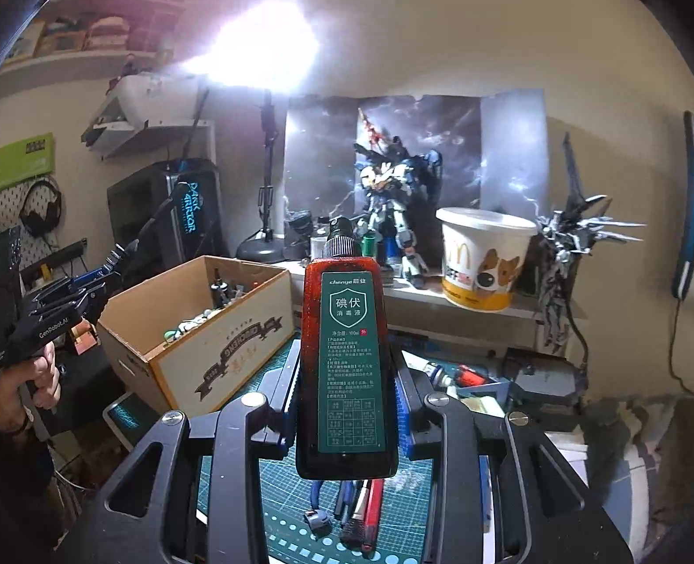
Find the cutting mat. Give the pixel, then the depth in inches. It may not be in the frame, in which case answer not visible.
(298,507), 9.4 in

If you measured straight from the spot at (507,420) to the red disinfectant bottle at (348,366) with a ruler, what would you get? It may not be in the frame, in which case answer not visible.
Around 2.3 in.

